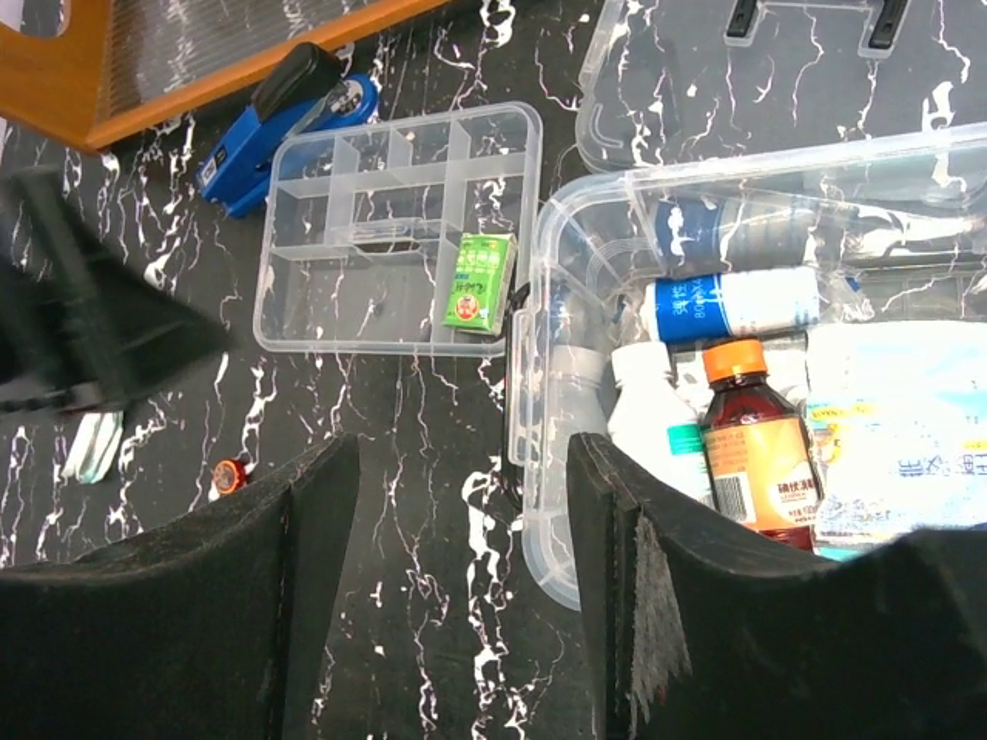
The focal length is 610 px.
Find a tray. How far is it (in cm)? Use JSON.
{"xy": [370, 232], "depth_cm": 39.4}
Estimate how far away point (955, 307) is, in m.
0.29
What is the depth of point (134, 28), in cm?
55.8
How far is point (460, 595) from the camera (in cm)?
36.8
